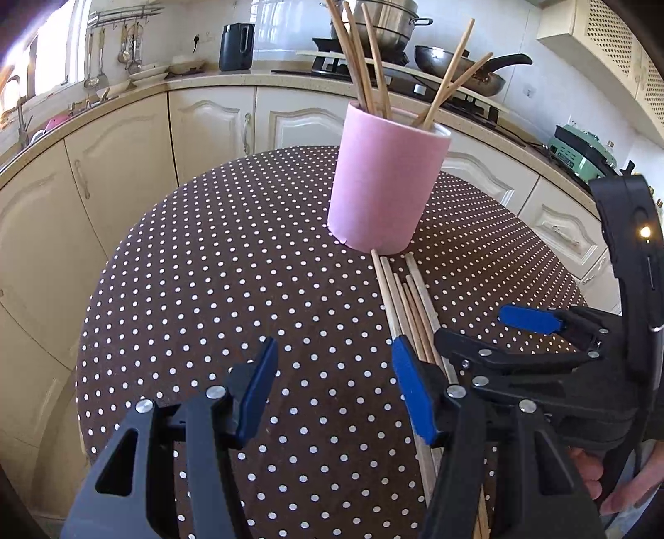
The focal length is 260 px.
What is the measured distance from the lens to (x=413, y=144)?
14.1 centimetres

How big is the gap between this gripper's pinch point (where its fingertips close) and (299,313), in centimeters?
4.2

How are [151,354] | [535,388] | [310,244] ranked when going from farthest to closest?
[310,244] → [151,354] → [535,388]

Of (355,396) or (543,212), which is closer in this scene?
(355,396)

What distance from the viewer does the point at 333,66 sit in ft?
2.038

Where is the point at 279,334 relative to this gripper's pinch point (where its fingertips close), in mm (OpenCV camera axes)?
(-33, 0, 21)

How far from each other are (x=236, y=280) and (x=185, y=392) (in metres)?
0.085

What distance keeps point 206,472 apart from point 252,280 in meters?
0.143

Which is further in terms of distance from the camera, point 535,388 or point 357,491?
point 357,491

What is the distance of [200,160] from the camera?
802 mm

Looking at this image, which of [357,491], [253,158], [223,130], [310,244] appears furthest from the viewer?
[223,130]

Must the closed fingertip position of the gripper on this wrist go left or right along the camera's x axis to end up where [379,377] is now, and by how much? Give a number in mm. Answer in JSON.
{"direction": "right", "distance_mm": 27}

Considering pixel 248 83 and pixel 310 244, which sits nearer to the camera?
pixel 310 244

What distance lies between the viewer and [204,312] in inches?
5.93

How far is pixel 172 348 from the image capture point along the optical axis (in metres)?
0.130

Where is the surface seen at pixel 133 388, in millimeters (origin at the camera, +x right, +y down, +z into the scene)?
(-119, 66, 106)

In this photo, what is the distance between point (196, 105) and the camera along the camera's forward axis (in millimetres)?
626

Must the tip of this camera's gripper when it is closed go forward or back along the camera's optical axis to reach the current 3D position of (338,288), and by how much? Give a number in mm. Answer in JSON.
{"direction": "forward", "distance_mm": 52}

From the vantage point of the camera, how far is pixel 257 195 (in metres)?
0.246

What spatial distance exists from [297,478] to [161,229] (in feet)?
0.727

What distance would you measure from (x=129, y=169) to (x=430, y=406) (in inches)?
39.68

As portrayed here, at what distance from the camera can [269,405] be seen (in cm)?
12.2

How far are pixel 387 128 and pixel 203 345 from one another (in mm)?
174

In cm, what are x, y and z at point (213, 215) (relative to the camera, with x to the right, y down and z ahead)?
(-11.2, -5.7, 21.4)

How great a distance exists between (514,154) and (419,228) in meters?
0.494

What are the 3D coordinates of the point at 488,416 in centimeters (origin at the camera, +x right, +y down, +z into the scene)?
(5.1, 4.6, 6.4)

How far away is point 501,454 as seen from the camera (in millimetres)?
54
